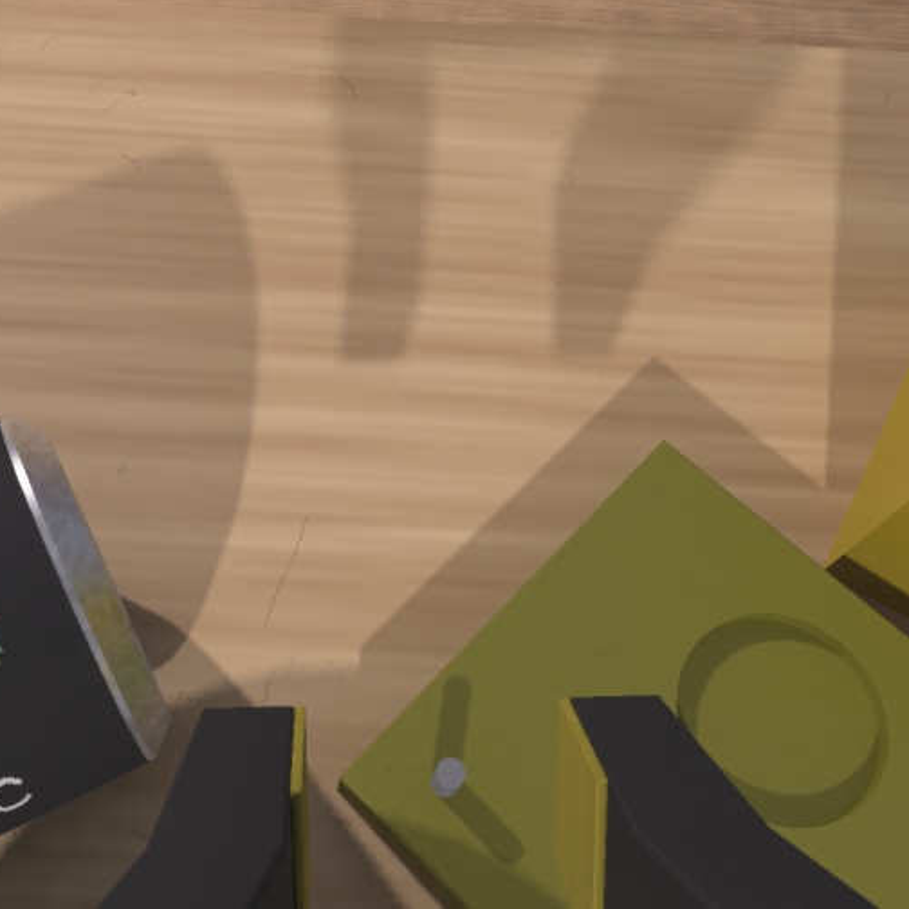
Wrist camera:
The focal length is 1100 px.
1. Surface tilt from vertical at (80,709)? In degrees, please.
38°.
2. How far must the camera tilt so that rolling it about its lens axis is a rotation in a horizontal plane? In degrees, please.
27°.
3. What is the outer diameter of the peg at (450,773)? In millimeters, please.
4 mm.
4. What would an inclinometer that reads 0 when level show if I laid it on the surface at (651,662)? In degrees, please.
0°.
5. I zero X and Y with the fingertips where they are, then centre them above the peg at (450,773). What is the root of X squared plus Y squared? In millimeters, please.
10 mm.
